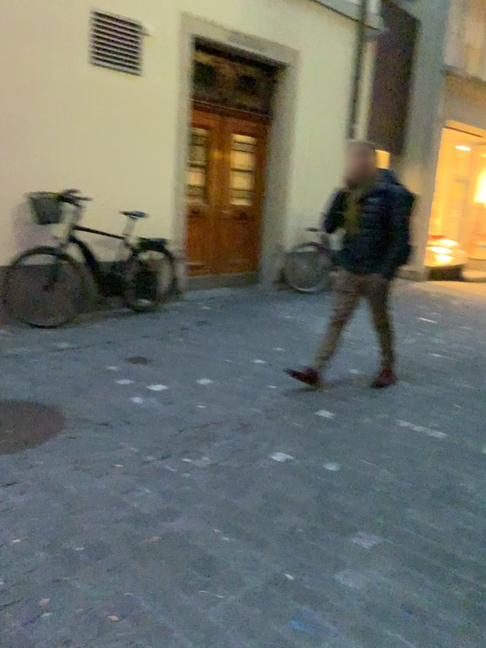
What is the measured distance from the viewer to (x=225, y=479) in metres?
2.61

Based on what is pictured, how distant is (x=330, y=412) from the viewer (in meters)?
3.51

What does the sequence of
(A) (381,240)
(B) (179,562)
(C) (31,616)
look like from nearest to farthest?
(C) (31,616) < (B) (179,562) < (A) (381,240)

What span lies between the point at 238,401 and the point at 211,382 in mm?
379

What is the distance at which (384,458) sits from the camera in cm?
289

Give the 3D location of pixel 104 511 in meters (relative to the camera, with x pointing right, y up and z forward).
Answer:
(-0.56, -0.76, 2.32)

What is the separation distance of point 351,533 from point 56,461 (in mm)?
1434

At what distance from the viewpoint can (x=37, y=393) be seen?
357cm

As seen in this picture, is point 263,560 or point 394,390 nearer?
point 263,560

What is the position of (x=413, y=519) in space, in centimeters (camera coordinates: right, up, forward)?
(69, -79, 232)

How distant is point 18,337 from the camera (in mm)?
4679

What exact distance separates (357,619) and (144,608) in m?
0.65

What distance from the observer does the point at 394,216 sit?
381 centimetres

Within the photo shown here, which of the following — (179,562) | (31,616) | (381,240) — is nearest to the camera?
(31,616)

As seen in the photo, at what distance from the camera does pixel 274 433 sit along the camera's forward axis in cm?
315

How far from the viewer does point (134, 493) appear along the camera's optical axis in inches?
97.2

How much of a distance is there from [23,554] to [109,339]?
2841mm

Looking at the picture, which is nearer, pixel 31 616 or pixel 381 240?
pixel 31 616

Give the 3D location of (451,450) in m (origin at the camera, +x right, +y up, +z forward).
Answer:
(1.10, -0.66, 3.02)

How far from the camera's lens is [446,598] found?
1.86 meters

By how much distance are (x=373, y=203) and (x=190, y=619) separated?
2782 millimetres

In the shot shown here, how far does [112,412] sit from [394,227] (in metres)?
2.19
